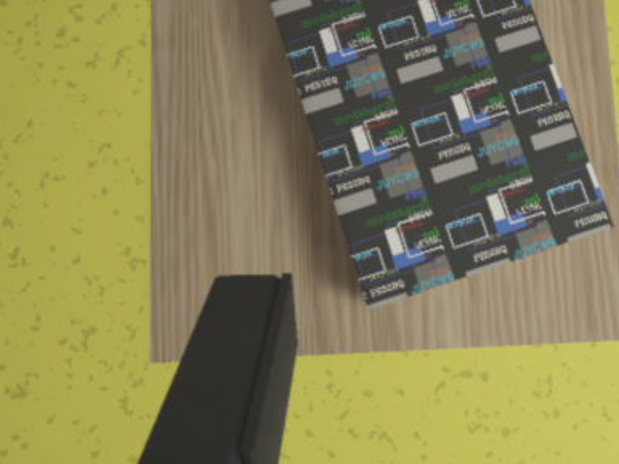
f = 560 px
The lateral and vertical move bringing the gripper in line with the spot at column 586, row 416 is 101 mm right and 190 mm down.
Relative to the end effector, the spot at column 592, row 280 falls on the right.
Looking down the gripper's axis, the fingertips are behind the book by 202 mm.
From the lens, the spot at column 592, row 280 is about 325 mm away.
